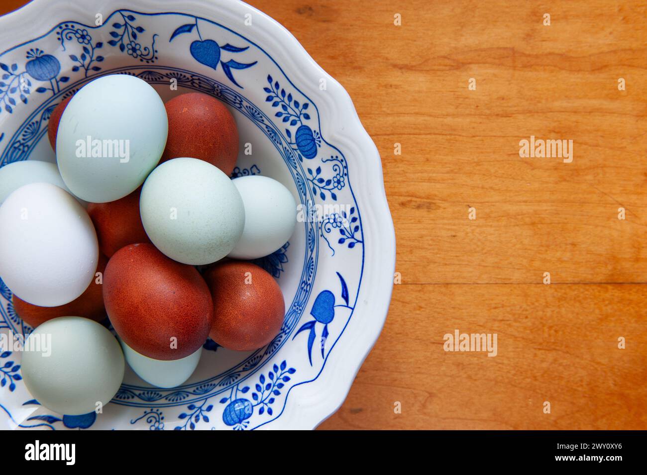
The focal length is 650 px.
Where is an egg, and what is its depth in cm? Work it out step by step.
Pixel: (110, 138)
Opposite edges: (82, 198), (138, 78)
Size in the image = √((138 - 82)² + (198 - 78)²) = 132 px
Physical size ≈ 5.6 cm
Distance = focal length · physical size / size in the image = 650 · 5.6 / 132 = 27.6 cm
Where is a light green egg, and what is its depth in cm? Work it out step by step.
Pixel: (192, 211)
Opposite edges: (156, 168), (227, 253)
Size in the image = √((227 - 156)² + (253 - 168)²) = 111 px
Physical size ≈ 4.7 cm
Distance = focal length · physical size / size in the image = 650 · 4.7 / 111 = 27.5 cm
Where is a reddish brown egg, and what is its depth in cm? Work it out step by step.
Pixel: (157, 302)
Opposite edges: (114, 254), (196, 349)
Size in the image = √((196 - 114)² + (349 - 254)²) = 125 px
Physical size ≈ 5.4 cm
Distance = focal length · physical size / size in the image = 650 · 5.4 / 125 = 28.1 cm
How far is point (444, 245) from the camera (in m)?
0.362
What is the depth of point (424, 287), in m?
0.362
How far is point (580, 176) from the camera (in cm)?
37.1
